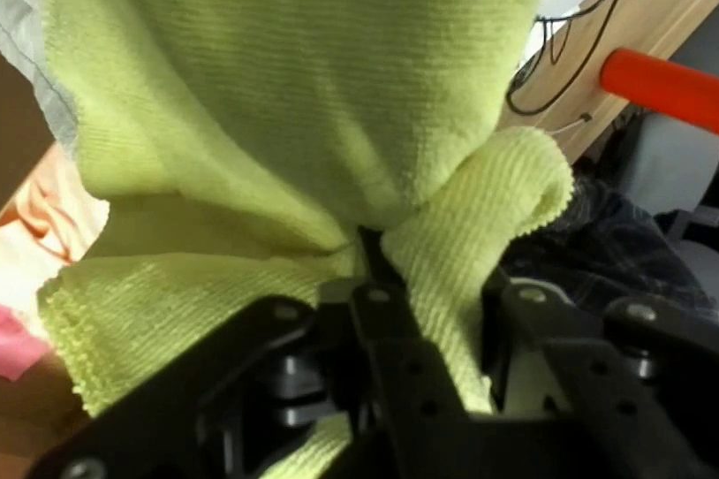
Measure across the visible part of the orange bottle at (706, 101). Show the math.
Real span ~ 8.0 cm
Edges: (698, 127), (716, 76)
Span in the image = sqrt((716 - 698)**2 + (127 - 76)**2) = 54 px
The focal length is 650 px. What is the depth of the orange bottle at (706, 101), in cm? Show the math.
Depth = focal length * real span / span in the image = 650 * 8.0 / 54 = 96.3 cm
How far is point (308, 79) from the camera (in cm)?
14.7
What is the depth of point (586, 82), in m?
1.089
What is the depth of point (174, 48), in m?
0.155
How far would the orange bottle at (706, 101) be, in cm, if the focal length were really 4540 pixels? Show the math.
Depth = focal length * real span / span in the image = 4540 * 8.0 / 54 = 672.6 cm
